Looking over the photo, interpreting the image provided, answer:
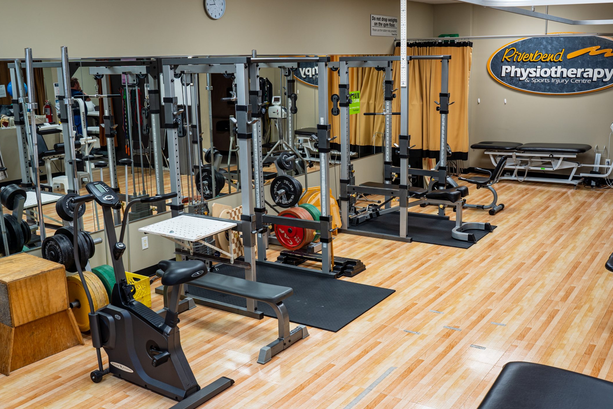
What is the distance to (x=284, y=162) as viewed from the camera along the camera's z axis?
5.32m

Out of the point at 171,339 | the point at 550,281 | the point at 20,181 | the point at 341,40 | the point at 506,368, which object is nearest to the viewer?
the point at 506,368

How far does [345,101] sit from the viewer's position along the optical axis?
566cm

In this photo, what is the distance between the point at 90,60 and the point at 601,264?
4554 mm

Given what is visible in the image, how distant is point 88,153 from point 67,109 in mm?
487

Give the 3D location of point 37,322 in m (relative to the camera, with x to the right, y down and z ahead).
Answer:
(-1.62, 0.71, 3.59)

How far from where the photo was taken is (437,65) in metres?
8.27

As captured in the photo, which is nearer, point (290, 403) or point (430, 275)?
point (290, 403)

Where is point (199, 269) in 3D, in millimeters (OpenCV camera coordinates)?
(-537, 327, 2970)

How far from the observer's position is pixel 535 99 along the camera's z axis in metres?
8.79

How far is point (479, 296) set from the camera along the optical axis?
4.49 metres

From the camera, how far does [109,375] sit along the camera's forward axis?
343cm

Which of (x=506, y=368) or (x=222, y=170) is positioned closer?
(x=506, y=368)

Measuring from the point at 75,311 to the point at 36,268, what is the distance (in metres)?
0.51

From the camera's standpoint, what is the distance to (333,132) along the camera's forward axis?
713 cm

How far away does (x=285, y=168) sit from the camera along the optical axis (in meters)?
5.43

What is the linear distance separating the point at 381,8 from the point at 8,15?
16.8ft

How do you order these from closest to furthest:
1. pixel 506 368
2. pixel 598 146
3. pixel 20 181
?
pixel 506 368
pixel 20 181
pixel 598 146

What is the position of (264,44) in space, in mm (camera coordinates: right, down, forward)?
(-423, -1634, 5995)

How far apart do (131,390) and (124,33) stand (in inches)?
113

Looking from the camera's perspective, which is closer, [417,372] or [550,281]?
[417,372]

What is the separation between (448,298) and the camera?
4458mm

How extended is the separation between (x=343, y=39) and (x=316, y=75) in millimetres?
1033
